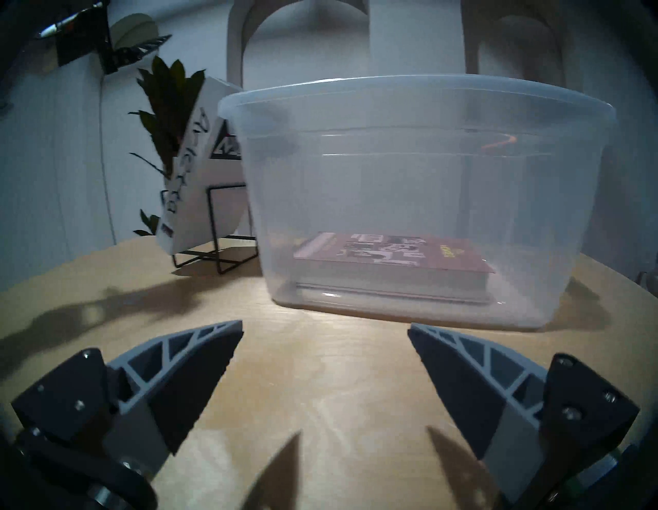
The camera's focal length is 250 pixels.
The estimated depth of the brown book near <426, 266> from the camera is 0.251 metres.
